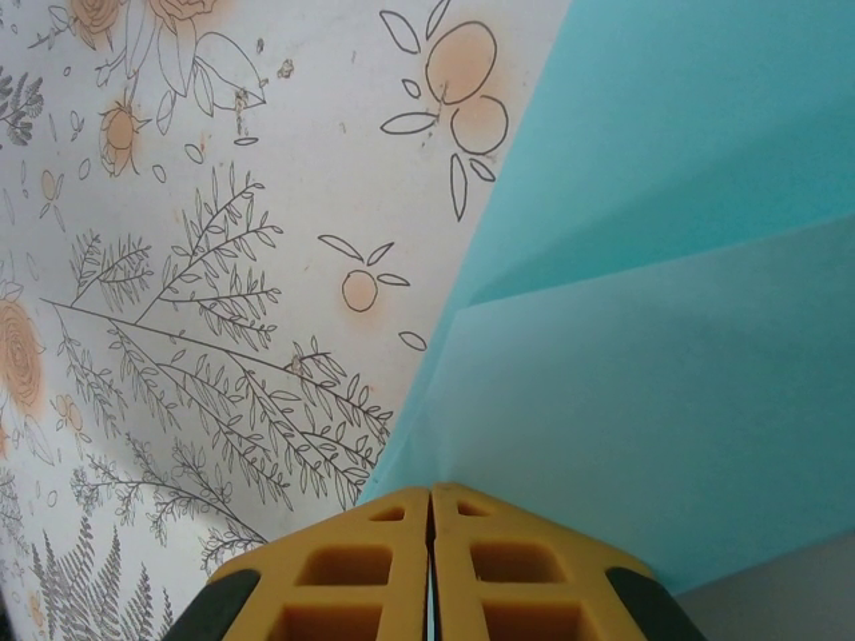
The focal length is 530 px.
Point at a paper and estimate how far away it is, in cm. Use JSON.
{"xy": [660, 407], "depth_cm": 6.8}
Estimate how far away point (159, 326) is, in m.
0.141
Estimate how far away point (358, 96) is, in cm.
9.2
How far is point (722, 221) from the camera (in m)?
0.063
